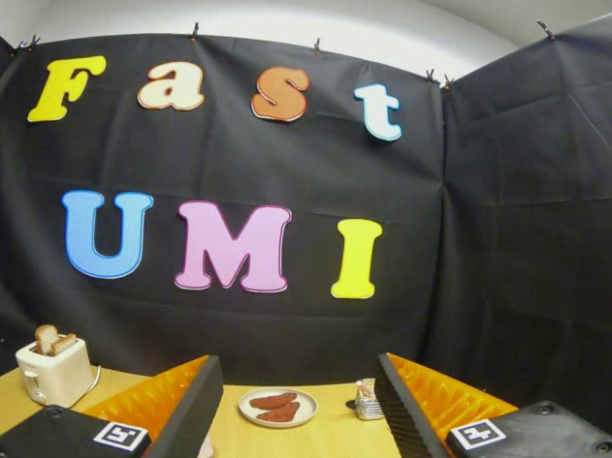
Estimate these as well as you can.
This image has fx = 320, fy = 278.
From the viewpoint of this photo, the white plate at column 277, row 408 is 67.7 centimeters away.
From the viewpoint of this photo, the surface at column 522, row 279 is 74.9 centimeters away.
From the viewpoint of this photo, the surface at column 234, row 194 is 93.9 centimeters away.
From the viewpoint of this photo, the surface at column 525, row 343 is 67.5 centimeters away.
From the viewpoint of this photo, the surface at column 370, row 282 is 101.6 centimeters away.
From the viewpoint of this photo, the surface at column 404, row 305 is 104.0 centimeters away.
